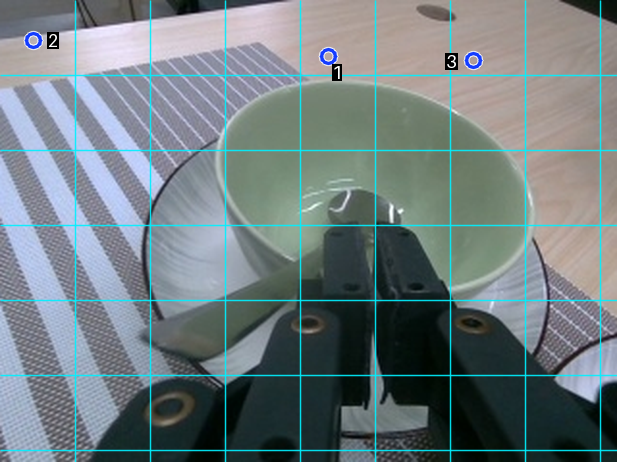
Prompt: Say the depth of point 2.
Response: 33.6 cm

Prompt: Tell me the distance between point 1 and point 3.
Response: 15.3 cm

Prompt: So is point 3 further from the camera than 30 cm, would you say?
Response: yes

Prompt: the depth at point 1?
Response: 37.8 cm

